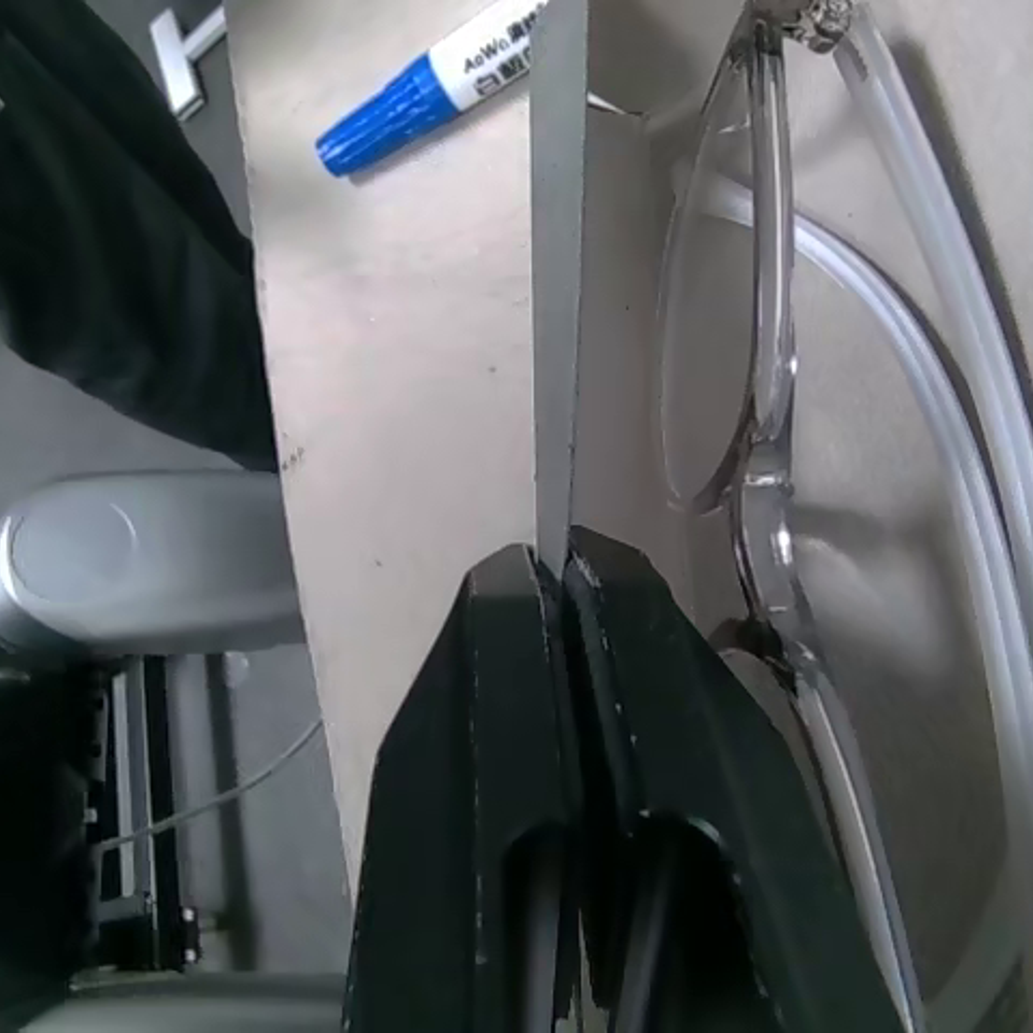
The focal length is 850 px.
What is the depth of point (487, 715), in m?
0.065
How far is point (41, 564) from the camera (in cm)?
36.9
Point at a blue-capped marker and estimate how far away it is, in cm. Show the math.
Position in the image: (480, 59)
Endpoints: (418, 59), (458, 115)
Apparent size = √((458 - 418)² + (115 - 59)²) = 69 px
Actual size ≈ 1.3 cm
Depth = focal length · actual size / apparent size = 850 · 1.3 / 69 = 16.0 cm
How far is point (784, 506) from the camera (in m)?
0.123
